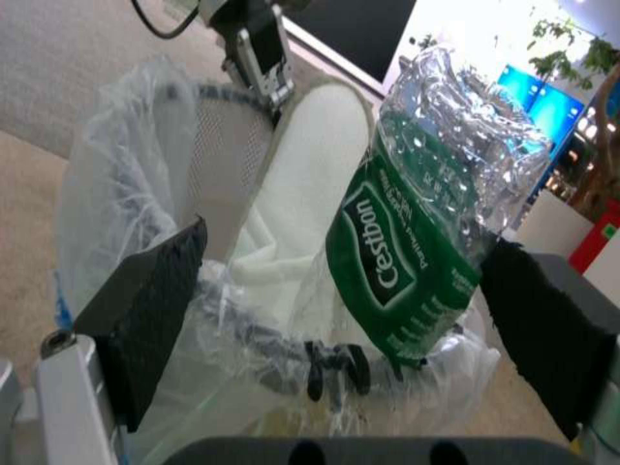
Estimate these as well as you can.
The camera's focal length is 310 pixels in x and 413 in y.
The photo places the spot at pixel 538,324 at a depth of 0.09 meters.
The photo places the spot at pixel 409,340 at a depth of 0.11 meters.
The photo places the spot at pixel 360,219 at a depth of 0.12 meters.
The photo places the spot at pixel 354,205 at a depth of 0.12 meters.
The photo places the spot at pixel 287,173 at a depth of 0.25 meters.
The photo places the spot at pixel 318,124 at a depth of 0.26 meters.
